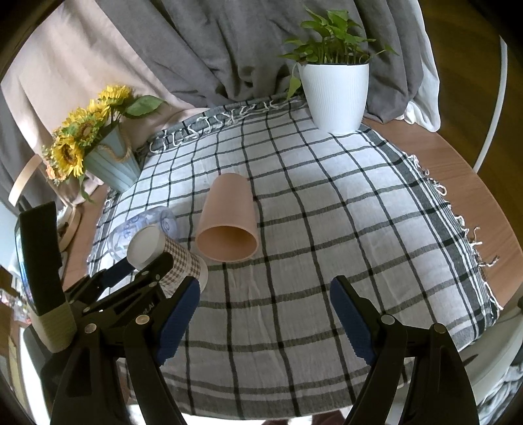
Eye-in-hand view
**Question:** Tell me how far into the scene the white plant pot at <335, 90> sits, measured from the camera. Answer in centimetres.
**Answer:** 28 centimetres

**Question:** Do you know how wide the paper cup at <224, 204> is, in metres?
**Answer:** 0.06 metres

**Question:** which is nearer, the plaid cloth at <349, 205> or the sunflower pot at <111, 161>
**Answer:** The plaid cloth

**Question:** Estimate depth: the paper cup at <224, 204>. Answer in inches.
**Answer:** 9 inches

